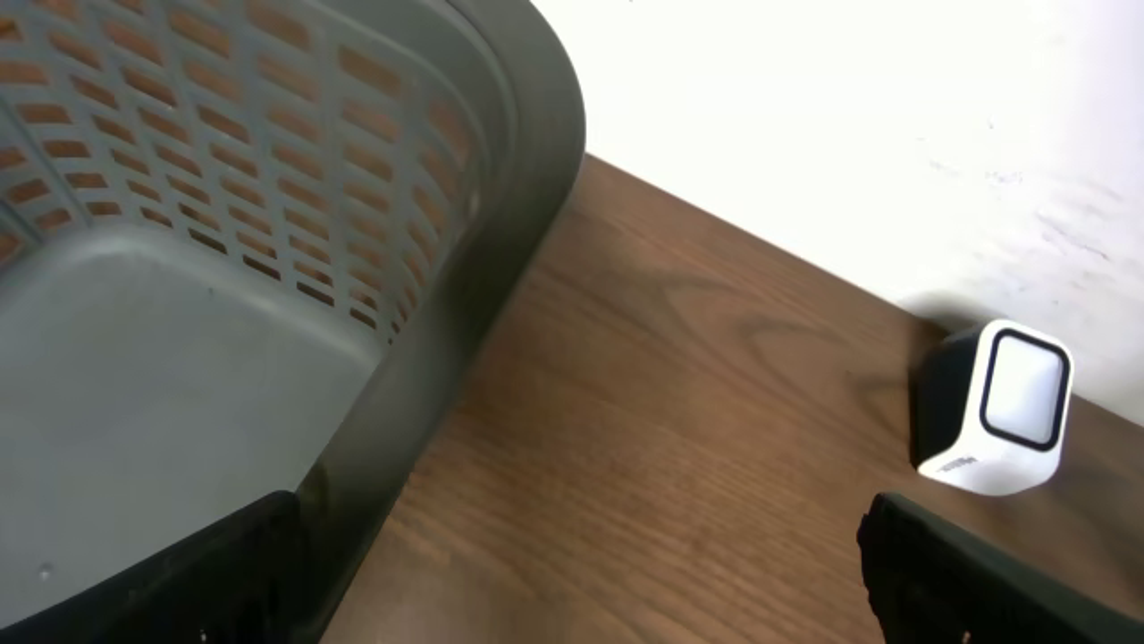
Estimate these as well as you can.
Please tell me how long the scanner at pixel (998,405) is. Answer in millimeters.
142
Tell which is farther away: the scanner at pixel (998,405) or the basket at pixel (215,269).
scanner
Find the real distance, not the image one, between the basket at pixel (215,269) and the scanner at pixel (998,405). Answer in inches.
22.3
